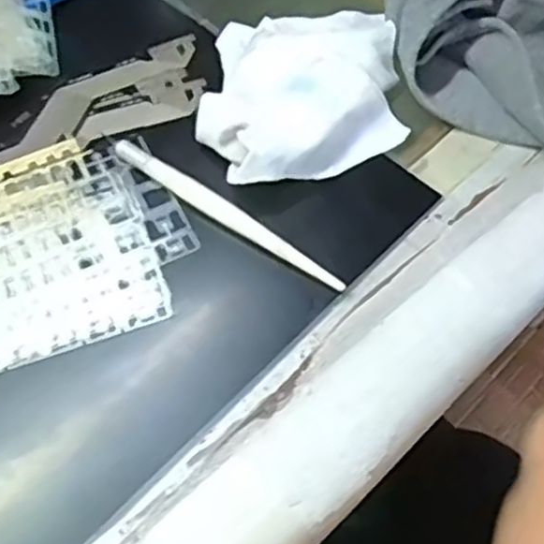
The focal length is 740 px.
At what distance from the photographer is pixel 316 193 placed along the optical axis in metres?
0.355

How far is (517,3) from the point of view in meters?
0.380

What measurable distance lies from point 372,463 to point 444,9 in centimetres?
23.1

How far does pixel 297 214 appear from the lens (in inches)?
13.64

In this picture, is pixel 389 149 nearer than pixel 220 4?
Yes

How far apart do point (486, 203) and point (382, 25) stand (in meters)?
0.120

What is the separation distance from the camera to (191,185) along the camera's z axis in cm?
35.2

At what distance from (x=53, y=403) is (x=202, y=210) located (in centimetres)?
10.7

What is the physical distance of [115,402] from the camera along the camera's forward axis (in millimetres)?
312

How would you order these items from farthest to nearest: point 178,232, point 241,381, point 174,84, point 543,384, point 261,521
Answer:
point 543,384
point 174,84
point 178,232
point 241,381
point 261,521

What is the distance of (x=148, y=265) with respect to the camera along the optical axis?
339 mm

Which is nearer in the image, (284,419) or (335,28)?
(284,419)

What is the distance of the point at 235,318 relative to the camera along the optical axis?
1.067ft

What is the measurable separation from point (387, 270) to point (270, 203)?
2.48 inches

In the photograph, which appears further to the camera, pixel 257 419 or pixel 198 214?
pixel 198 214

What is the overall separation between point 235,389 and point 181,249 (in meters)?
0.072

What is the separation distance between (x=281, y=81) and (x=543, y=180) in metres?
0.139

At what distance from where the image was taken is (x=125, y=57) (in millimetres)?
404

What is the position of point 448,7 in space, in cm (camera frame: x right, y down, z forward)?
(9.1, -13.6, 37.4)

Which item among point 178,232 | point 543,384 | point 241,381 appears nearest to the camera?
point 241,381

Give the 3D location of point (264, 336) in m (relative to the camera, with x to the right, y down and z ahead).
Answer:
(-0.003, 0.028, 0.322)

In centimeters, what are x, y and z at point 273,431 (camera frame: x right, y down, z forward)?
(0.1, 6.3, 29.8)

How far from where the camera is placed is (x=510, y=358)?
100.7 centimetres
